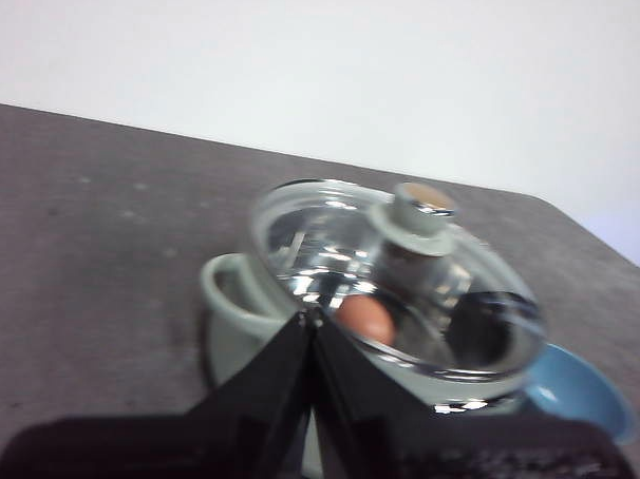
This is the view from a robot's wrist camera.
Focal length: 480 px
Input: Can you confirm the jaws are lined up with the lid seen at (336,241) to within 5.1 centimeters? True or false?
Output: false
Input: Straight-line distance, gripper fingertips to the brown egg seen at (359,312) (cm)? Reply in plain English.
Output: The gap between the jaw tips and the brown egg seen at (359,312) is about 26.3 centimeters.
Input: What is the projected distance from the fingertips to the lid seen at (336,241) along the approach direction (cm)? Reply in plain English.
Output: Looking down the gripper's axis, the fingertips are behind the lid seen at (336,241) by 31.4 centimeters.
